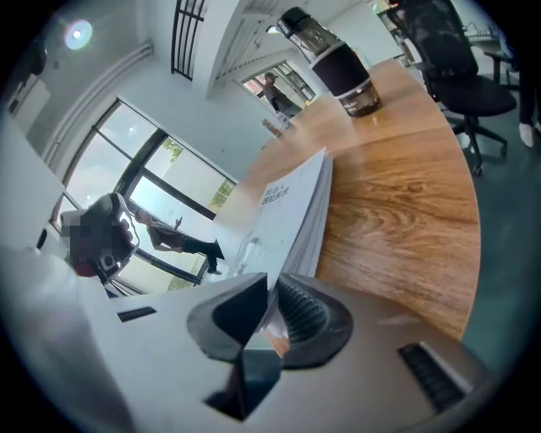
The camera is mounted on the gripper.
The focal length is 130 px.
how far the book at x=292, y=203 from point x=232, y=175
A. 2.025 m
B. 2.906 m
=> B
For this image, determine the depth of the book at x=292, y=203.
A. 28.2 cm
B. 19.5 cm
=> B
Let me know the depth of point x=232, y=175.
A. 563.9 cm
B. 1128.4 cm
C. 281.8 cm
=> C
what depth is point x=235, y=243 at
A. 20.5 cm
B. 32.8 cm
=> B
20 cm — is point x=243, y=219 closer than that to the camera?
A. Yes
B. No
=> B
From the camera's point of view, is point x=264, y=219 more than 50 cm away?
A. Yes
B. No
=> B
